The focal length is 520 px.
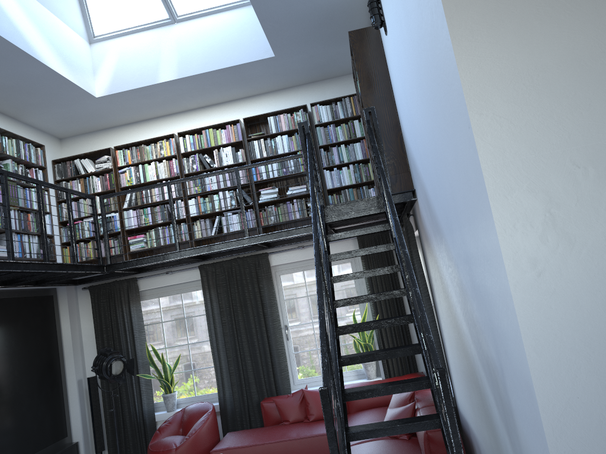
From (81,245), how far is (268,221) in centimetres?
252

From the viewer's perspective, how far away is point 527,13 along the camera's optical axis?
2155 mm

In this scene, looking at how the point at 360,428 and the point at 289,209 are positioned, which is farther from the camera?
the point at 289,209

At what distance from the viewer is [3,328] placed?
579 cm

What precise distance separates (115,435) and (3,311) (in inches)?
75.4

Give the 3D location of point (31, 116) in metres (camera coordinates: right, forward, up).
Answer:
(-3.38, 6.52, 1.12)

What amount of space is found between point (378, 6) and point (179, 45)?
9.25 feet

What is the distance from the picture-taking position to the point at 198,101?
276 inches

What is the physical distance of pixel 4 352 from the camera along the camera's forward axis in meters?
5.73

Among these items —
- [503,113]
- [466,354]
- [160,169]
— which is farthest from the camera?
[160,169]

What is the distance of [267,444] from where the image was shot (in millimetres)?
5490

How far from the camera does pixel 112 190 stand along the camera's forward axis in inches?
274

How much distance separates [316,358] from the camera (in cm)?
673

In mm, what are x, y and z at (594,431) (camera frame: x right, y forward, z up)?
(1065, 1916, -824)

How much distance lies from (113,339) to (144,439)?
1.32 metres

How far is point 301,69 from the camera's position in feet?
21.6

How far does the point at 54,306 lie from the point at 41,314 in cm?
30

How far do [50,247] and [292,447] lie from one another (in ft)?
12.0

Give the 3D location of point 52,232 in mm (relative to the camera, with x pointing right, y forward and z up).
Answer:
(-3034, 6348, -323)

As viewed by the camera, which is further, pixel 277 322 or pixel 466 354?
pixel 277 322

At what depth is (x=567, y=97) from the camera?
82.2 inches

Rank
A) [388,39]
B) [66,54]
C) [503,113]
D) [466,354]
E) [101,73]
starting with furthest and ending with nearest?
1. [101,73]
2. [66,54]
3. [388,39]
4. [466,354]
5. [503,113]
